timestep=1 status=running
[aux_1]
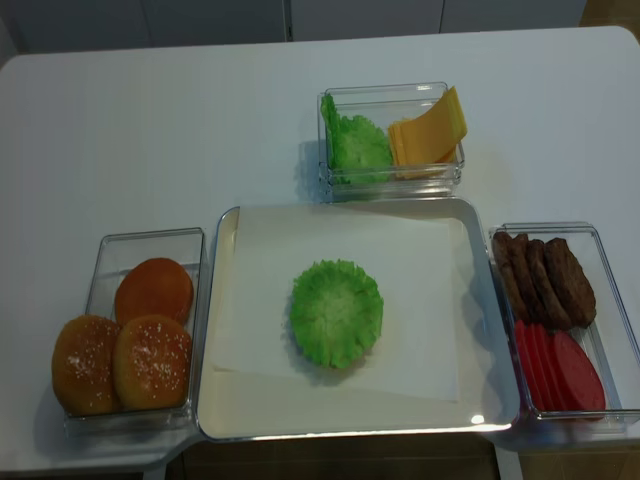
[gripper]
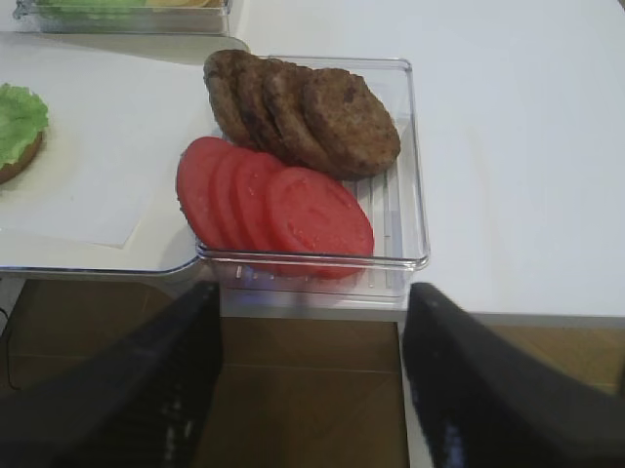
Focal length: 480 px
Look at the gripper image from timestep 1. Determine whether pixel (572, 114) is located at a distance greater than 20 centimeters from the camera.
yes
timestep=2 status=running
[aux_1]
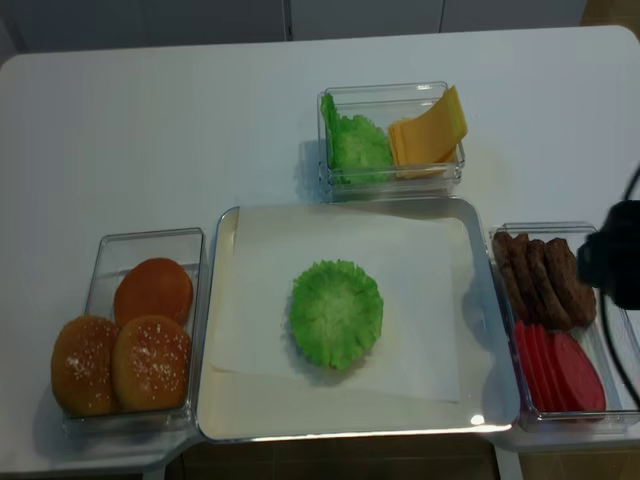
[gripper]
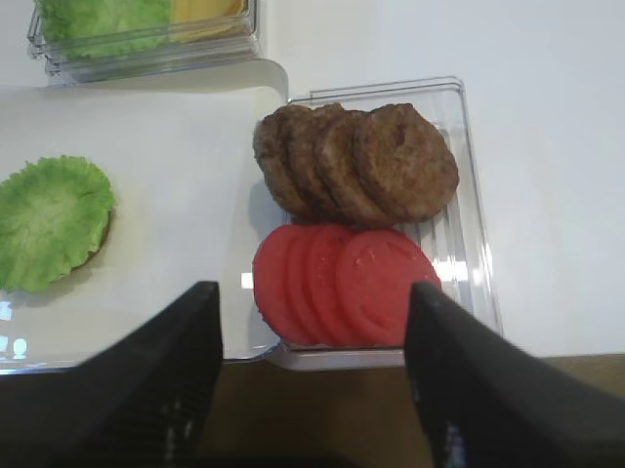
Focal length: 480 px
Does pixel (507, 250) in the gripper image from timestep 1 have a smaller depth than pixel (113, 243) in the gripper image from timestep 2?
yes
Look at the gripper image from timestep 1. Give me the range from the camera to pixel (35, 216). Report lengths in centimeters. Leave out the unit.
33.8
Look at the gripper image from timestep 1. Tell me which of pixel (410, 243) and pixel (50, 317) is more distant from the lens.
pixel (50, 317)
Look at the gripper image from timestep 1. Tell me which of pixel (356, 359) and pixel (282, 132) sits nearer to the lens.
pixel (282, 132)
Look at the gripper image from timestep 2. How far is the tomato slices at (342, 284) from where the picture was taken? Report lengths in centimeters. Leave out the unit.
30.3
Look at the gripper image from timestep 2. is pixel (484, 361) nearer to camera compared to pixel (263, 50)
yes
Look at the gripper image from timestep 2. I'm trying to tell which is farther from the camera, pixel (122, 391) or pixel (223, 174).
pixel (223, 174)
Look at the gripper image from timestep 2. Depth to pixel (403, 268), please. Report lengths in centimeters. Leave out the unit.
32.9
